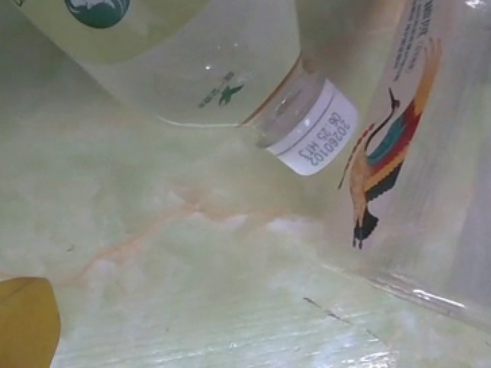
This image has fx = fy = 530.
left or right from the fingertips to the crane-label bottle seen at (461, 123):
right
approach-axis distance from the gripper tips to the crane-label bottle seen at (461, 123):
74 mm
